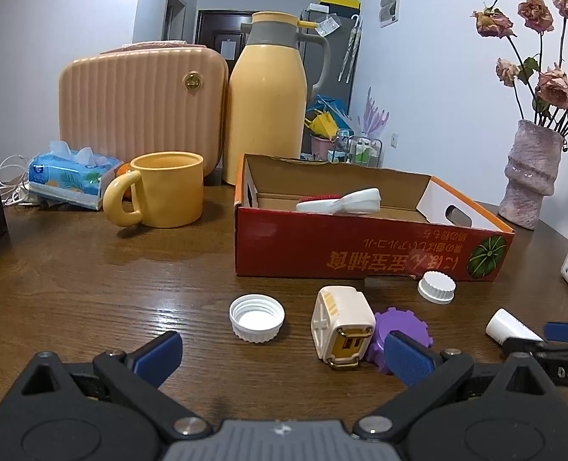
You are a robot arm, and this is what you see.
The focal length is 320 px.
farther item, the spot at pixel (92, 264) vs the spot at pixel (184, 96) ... The spot at pixel (184, 96)
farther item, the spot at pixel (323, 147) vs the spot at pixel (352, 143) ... The spot at pixel (323, 147)
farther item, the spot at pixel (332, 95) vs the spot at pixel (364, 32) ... The spot at pixel (332, 95)
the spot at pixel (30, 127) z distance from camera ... 225 cm
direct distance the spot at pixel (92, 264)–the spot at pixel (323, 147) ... 257 cm
